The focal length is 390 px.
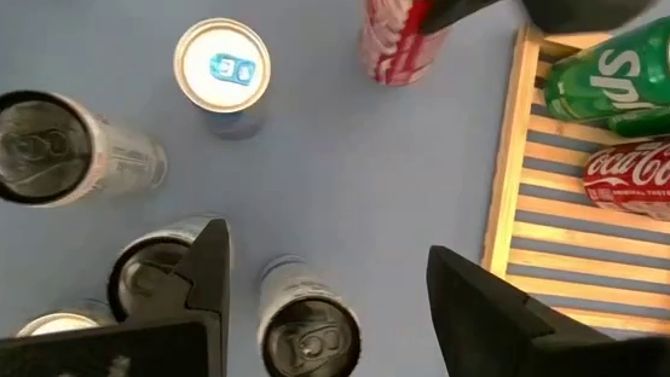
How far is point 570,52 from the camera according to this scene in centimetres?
38.6

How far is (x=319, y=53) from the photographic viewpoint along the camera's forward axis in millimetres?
358

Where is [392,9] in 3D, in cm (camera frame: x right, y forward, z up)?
(3.4, 23.6, 10.6)

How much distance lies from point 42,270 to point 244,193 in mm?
176

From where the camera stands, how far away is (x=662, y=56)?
0.280 meters

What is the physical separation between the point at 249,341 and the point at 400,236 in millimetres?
167

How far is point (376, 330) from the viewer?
0.364 metres

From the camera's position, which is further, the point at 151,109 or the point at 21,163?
the point at 151,109

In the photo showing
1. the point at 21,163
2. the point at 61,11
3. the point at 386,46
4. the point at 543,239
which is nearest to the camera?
the point at 21,163

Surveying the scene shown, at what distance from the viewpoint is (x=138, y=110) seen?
32.7cm

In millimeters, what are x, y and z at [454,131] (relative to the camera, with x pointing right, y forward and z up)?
(114, 383, 55)

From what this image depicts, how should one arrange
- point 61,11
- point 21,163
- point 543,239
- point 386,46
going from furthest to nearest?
point 543,239 → point 61,11 → point 386,46 → point 21,163

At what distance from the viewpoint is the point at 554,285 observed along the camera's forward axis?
0.391m

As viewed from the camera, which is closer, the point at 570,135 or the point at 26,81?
the point at 26,81

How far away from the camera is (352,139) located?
1.192ft

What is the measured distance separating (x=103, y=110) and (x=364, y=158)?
22.9cm

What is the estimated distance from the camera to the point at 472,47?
38.7cm

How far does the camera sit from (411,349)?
37.1 centimetres

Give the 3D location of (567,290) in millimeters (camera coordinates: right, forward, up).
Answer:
(231, 394, -102)

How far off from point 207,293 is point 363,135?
30.6cm

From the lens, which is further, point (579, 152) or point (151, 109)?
point (579, 152)

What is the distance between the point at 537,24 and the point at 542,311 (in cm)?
11.9

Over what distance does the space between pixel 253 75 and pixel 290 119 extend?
0.133 m
